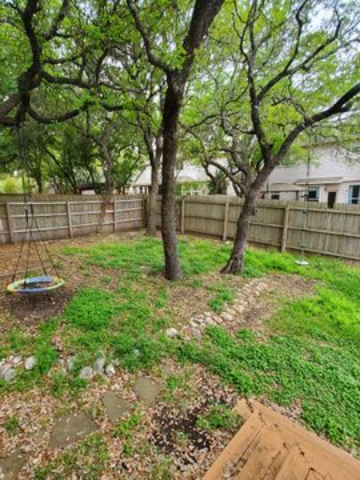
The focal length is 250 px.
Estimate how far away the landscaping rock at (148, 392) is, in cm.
250.6
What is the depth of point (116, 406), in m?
2.324
